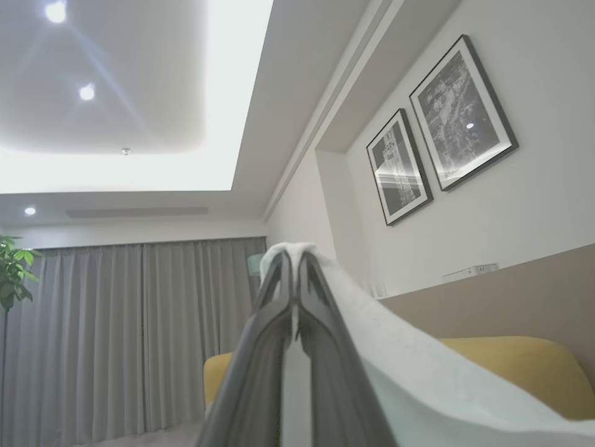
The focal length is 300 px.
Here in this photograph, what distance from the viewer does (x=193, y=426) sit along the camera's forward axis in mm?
2856

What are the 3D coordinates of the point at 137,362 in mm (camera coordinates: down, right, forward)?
(1520, -1748, 3183)

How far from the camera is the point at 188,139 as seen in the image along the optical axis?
2.444 m

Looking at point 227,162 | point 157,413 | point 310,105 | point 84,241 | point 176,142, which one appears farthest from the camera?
point 84,241

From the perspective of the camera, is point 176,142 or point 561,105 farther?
point 176,142

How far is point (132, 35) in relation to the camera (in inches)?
64.72

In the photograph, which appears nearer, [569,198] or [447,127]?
[569,198]

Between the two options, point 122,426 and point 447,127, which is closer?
point 447,127

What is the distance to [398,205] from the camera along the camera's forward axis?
186.2 cm

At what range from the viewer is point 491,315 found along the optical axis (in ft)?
3.446

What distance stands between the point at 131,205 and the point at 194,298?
1290 mm

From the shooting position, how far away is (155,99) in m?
2.053

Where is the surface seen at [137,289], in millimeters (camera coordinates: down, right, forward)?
(770, -1856, 3440)

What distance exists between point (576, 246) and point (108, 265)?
3990 mm

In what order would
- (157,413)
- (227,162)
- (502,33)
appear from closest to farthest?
(502,33)
(227,162)
(157,413)

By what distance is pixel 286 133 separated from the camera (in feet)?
8.213

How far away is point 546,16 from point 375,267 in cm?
156.8

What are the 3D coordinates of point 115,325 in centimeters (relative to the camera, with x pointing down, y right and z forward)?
(112.9, -202.4, 324.9)

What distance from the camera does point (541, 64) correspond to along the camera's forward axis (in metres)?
1.108

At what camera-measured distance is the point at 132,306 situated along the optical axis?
336.7cm

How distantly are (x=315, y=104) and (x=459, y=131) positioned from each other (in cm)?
112.5

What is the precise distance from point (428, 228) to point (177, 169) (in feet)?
7.232

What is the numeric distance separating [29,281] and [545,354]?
427.9 centimetres
